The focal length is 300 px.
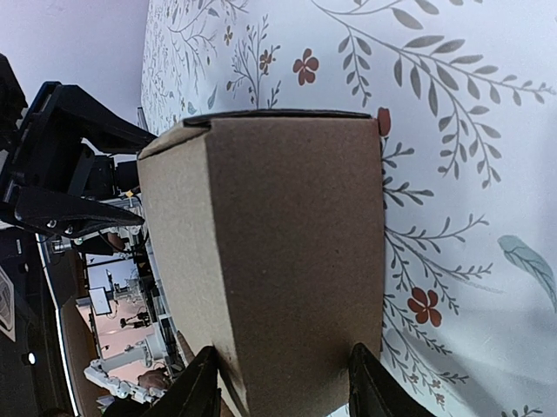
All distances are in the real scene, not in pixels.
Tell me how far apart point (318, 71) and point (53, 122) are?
0.543ft

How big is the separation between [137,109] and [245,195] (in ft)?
2.432

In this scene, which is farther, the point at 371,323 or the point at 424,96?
the point at 371,323

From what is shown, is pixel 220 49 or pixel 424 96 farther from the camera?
pixel 220 49

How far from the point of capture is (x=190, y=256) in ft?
0.279

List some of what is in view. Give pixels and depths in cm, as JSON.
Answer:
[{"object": "box", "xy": [287, 234], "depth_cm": 7.3}]

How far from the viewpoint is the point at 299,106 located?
0.126 meters

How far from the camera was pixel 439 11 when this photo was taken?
2.48 inches

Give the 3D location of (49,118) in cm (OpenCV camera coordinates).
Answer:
(-14.5, -5.6, 14.2)

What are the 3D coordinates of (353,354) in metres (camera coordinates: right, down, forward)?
(0.024, 0.048, 0.086)

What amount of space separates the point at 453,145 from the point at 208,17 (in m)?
0.218

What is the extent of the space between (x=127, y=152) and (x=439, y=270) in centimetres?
20.1

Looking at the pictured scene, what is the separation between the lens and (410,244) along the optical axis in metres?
0.089

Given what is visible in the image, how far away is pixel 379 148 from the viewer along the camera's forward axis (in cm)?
9.3

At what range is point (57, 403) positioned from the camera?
261.9 centimetres

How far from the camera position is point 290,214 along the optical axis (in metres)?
0.073

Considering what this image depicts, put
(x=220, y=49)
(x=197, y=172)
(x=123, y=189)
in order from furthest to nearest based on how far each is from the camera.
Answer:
1. (x=123, y=189)
2. (x=220, y=49)
3. (x=197, y=172)

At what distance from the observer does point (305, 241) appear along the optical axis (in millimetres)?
76
